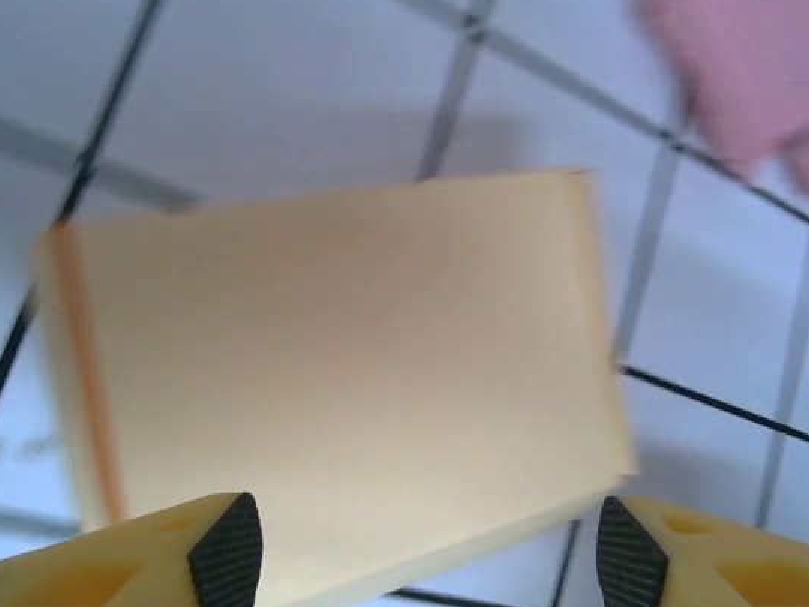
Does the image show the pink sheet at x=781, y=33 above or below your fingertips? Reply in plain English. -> The pink sheet at x=781, y=33 appears above the fingertips in the image.
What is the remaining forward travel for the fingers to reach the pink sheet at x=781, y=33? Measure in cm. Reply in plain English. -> The approach depth from the fingertips to the pink sheet at x=781, y=33 is about 23.9cm.
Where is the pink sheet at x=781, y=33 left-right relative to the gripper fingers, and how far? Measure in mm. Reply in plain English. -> Compared with the fingertips, the pink sheet at x=781, y=33 sits off to the side by 168mm to the right.
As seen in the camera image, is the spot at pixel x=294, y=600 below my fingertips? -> Yes.
